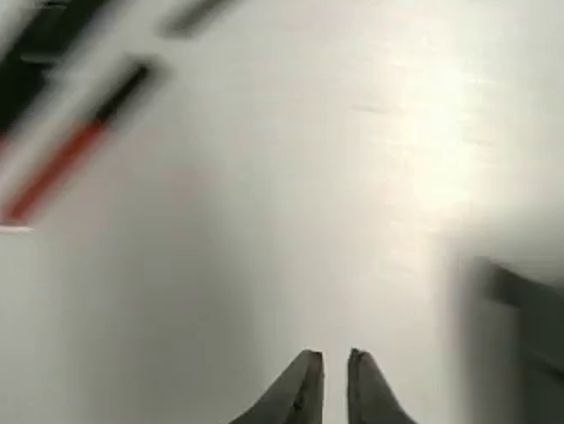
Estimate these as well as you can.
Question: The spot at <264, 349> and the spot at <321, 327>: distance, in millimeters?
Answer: Straight line: 30 mm.

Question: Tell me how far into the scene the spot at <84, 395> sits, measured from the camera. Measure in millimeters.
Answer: 336 mm.

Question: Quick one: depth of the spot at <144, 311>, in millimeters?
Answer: About 333 mm.

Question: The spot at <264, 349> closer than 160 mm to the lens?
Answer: No

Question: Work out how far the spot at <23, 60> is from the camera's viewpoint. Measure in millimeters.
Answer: I'd say 324 mm.

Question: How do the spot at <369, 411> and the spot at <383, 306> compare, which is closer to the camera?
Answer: Closer: the spot at <369, 411>

